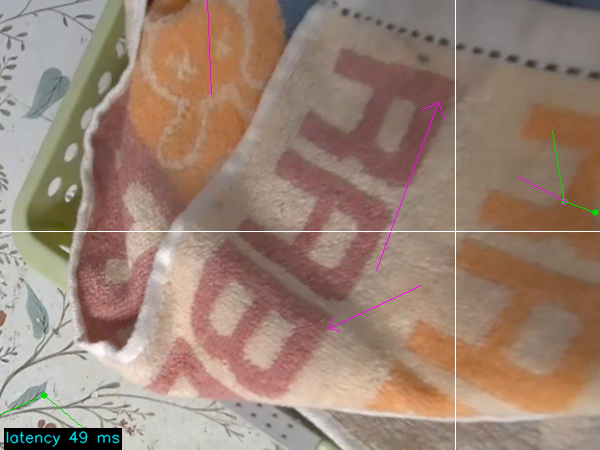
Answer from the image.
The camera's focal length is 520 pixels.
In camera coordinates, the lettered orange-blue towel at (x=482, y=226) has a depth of 6.8 in.
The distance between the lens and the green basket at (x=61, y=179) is 7.8 in.
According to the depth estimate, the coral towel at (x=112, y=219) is 7.2 in from the camera.
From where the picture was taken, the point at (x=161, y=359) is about 6.5 in away.
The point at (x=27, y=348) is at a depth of 10.3 in.
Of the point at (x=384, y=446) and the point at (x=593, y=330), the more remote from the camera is the point at (x=384, y=446).
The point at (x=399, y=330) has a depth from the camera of 6.6 in.
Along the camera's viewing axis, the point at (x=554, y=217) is 6.6 in out.
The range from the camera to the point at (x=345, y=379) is 6.2 in.
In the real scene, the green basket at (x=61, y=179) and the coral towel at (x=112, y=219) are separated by 1.4 in, point to point.
